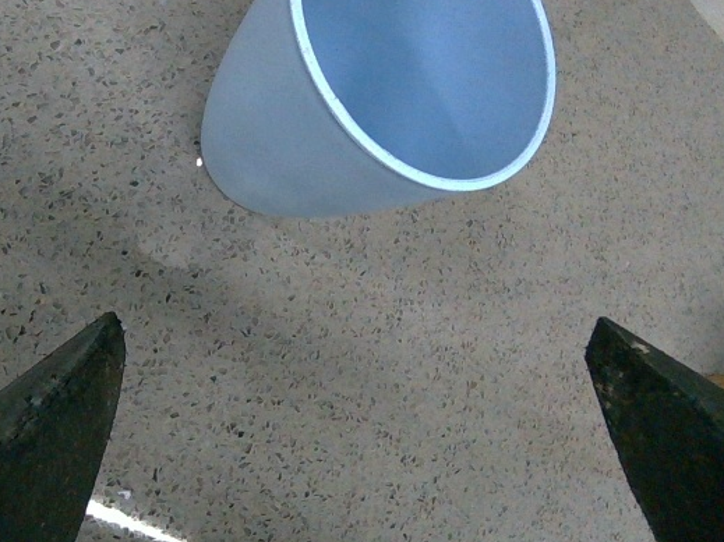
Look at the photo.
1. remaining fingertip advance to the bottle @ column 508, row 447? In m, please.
I'd need a view that shows the bottle, and this one doesn't.
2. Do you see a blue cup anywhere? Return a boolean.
True
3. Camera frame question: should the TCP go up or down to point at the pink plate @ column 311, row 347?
This image doesn't seem to have a pink plate in it.
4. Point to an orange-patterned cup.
I don't see the orange-patterned cup anywhere in the frame.
